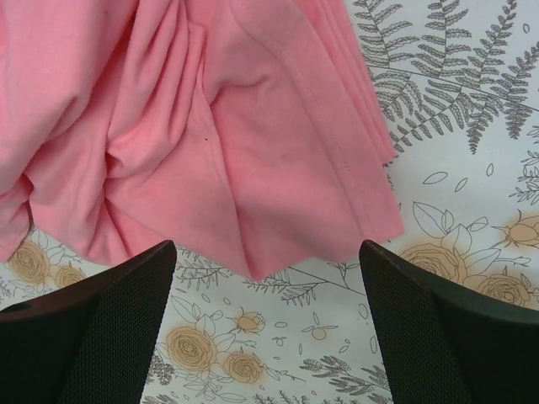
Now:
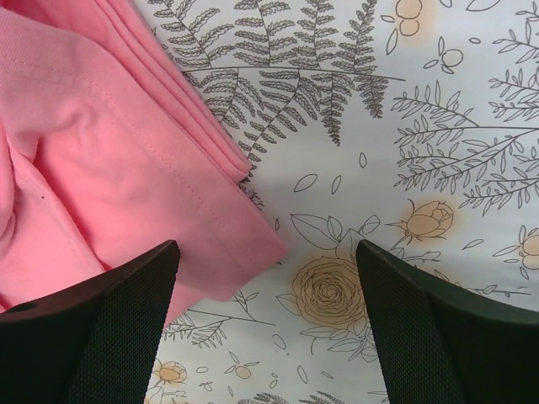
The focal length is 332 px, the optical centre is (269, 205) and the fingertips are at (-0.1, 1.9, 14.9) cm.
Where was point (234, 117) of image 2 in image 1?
[393, 111]
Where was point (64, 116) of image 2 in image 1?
[256, 76]
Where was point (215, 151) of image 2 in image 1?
[375, 134]
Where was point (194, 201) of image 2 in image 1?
[343, 172]
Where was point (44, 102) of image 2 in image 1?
[249, 60]
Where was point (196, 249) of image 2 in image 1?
[329, 212]
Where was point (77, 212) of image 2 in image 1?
[227, 158]
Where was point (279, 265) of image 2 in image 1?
[388, 243]
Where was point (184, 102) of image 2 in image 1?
[362, 89]
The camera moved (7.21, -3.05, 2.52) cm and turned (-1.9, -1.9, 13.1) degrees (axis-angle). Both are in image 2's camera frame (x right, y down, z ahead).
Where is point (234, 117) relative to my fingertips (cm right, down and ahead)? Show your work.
Match in image 1: (393, 111)
Lens distortion: small
With the camera's turn undone = (393, 111) rotated by (1.9, 1.9, -13.1) degrees = (381, 70)
Shift in x = 381 - 234 = 147 px
Pixels from centre = 381 - 269 = 112 px
Depth = (focal length * move right - pixels from centre * move ahead) / shift = (332 * 7.21 - 112 * 2.52) / 147 = (2393.72 - 282.24) / 147 = 2111.48 / 147 = 14.4 cm
Right of the camera = (x - centre x) * depth / focal length = (234 - 269) * 14.4 / 332 = -1.5 cm
Down from the camera = (y - centre y) * depth / focal length = (117 - 205) * 14.4 / 332 = -3.8 cm
Offset = (right, down, depth) - fingertips = (-1.5, -3.8, 14.4) - (-0.1, 1.9, 14.9) = (-1.4, -5.7, -0.5) cm
If I closed now, would that point be between the fingertips? no
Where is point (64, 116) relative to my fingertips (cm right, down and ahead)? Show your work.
Match in image 1: (256, 76)
Lens distortion: small
With the camera's turn undone = (256, 76) rotated by (1.9, 1.9, -13.1) degrees = (236, 69)
Shift in x = 236 - 64 = 172 px
Pixels from centre = 236 - 269 = -33 px
Depth = (focal length * move right - pixels from centre * move ahead) / shift = (332 * 7.21 - (-33) * 2.52) / 172 = (2393.72 - (-83.16)) / 172 = 2476.88 / 172 = 14.4 cm
Right of the camera = (x - centre x) * depth / focal length = (64 - 269) * 14.4 / 332 = -8.9 cm
Down from the camera = (y - centre y) * depth / focal length = (116 - 205) * 14.4 / 332 = -3.9 cm
Offset = (right, down, depth) - fingertips = (-8.9, -3.9, 14.4) - (-0.1, 1.9, 14.9) = (-8.8, -5.8, -0.5) cm
If I closed now, would that point be between the fingertips? no
